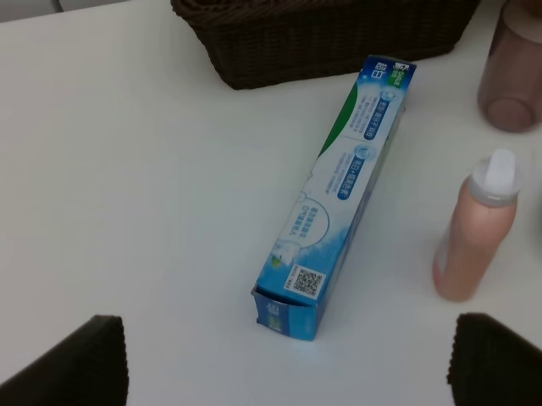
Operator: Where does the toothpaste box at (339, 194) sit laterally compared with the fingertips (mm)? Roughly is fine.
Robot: Right: 41 millimeters.
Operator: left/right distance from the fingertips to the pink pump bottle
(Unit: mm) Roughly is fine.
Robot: Right: 112 millimeters.
